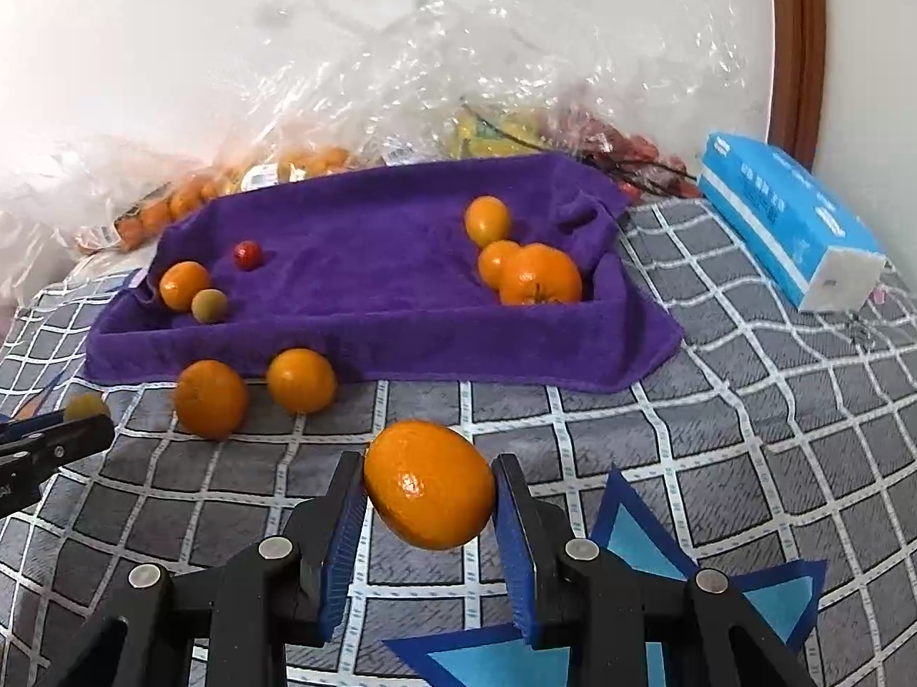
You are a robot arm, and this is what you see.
The real width of the mandarin at <429, 484> is roughly 36 millimetres.
In the comparison between the blue tissue pack at <785, 218> and the mandarin at <429, 484>, the closer to the camera is the mandarin.
The distance of the blue tissue pack at <785, 218> from the mandarin at <429, 484> is about 280 millimetres.
